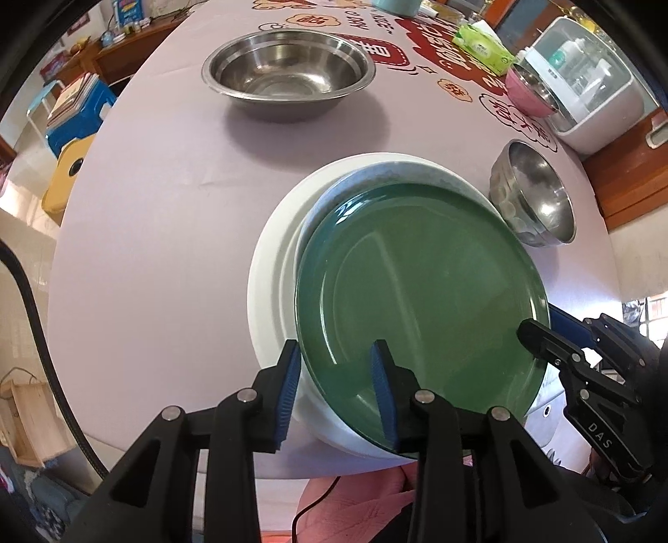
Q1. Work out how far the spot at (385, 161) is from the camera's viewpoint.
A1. About 17.6 cm from the camera.

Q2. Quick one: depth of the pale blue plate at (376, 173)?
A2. Around 16.1 cm.

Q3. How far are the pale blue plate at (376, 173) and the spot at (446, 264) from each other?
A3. approx 7.6 cm

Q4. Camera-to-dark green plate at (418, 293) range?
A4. Its depth is about 14.7 cm.

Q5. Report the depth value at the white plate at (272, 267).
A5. The camera is 14.7 cm from the white plate at (272, 267).

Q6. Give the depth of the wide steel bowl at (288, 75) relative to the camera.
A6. 20.4 cm from the camera.

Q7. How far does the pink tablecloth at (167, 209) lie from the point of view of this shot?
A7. It's 16.3 cm away.

